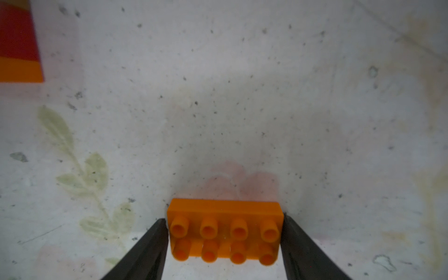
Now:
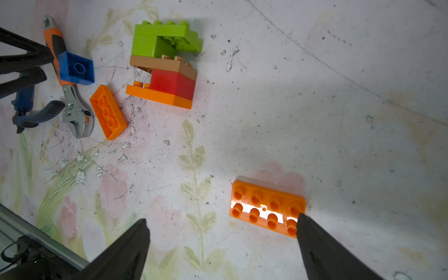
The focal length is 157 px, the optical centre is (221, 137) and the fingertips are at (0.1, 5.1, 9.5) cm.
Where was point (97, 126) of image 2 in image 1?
out of view
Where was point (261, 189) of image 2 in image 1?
[217, 208]
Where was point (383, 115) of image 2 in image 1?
[393, 63]
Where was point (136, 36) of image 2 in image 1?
out of view
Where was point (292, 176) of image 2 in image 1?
[260, 178]
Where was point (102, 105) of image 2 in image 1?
out of view
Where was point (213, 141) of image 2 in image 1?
[117, 142]
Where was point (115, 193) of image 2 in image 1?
out of view
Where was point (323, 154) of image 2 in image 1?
[304, 138]
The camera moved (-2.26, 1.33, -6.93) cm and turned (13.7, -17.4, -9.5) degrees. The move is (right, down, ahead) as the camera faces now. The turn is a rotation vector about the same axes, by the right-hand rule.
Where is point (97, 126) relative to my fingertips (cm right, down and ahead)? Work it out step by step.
In image 1: out of view, so can't triangulate
Depth by eye ≈ 23.6 cm
Right of the camera ≈ -18.8 cm
Down from the camera ≈ -1.5 cm
From the fingertips = (right, down, depth) - fingertips = (-18.8, -1.5, 23.6) - (0.1, 5.1, 9.5) = (-18.9, -6.6, 14.1) cm
If I closed now, would that point be between the fingertips? no
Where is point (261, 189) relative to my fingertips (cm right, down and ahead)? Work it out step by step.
In image 1: (217, 208)
Lens distortion: small
Corrected for the turn = (217, 208) rotated by (-13.7, 17.4, 9.5) degrees = (251, 265)
Parallax in y = 265 - 189 = 76 px
Pixels from centre = 265 - 137 = 128 px
Depth = (focal length · move down - pixels from centre · move ahead) / parallax = (157 · 1.33 - 128 · (-6.93)) / 76 = (208.81 - (-887.04)) / 76 = 1095.85 / 76 = 14.4 cm
Right of the camera ≈ 3.7 cm
Down from the camera ≈ 4.5 cm
From the fingertips = (right, down, depth) - fingertips = (3.7, 4.5, 14.4) - (0.1, 5.1, 9.5) = (3.6, -0.6, 4.9) cm
If I closed now, would that point be between the fingertips? no
